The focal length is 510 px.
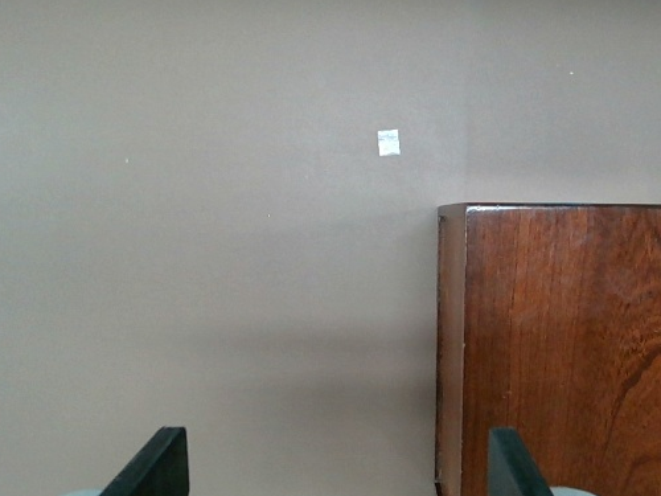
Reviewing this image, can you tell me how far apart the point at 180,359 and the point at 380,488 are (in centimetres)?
29.3

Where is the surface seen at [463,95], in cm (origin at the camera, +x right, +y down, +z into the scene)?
(15.7, -17.9, 59.1)

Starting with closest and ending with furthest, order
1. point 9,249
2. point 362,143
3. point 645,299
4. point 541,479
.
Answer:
1. point 541,479
2. point 645,299
3. point 362,143
4. point 9,249

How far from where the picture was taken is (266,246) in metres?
0.62

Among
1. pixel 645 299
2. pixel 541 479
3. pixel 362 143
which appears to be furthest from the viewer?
pixel 362 143

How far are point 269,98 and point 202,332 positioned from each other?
0.29 meters

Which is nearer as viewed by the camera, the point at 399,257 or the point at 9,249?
the point at 399,257

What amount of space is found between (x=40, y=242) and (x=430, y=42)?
1.732 feet

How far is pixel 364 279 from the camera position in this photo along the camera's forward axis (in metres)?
0.62

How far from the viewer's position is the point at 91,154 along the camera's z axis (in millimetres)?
637

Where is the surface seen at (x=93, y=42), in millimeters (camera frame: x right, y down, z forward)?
(-281, -244, 628)

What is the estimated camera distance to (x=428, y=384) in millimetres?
615

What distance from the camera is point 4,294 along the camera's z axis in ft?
2.16

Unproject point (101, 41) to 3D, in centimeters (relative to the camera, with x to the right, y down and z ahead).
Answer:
(-27.1, -24.6, 62.7)

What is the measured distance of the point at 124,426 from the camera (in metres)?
0.65

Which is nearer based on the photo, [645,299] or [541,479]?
[541,479]

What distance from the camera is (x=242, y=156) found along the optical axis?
2.034 feet

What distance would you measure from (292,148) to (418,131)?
150 mm

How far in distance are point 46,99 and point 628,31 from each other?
2.280ft

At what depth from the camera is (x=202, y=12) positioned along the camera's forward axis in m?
0.61

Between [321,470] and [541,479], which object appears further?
[321,470]

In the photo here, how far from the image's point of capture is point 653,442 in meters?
0.39

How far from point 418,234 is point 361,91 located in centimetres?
18.1
